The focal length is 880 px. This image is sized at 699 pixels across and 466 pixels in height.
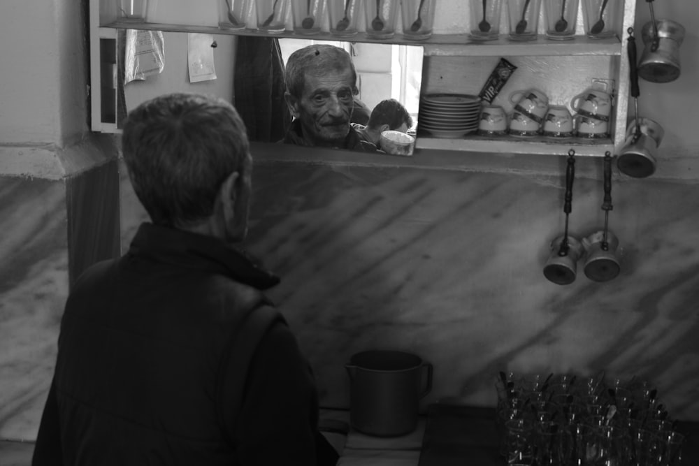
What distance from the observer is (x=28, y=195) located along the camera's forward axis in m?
2.03

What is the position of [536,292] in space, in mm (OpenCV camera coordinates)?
(478, 152, 2260)

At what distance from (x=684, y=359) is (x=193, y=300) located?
60.2 inches

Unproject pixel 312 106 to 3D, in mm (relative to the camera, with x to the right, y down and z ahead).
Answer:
(-90, -303, 2119)

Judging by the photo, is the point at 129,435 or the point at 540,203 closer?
the point at 129,435

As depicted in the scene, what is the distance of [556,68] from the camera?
2.15 meters

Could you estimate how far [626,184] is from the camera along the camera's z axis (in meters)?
2.16

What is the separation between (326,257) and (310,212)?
0.13m

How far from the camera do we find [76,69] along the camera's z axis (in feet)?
6.92

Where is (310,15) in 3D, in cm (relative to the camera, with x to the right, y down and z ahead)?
(-9, -52, 209)

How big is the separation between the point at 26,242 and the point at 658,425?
1489 millimetres

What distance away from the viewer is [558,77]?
2.15 m

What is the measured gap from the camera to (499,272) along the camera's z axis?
227 cm

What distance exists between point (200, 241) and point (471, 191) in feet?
3.87

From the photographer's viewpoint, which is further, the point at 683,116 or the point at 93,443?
the point at 683,116

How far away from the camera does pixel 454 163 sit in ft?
7.32

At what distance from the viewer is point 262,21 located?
2.12 m

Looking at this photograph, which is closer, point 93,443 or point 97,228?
point 93,443

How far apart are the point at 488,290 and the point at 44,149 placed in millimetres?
1137

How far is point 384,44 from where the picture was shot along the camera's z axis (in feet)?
6.61

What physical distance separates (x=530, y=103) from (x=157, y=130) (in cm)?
116
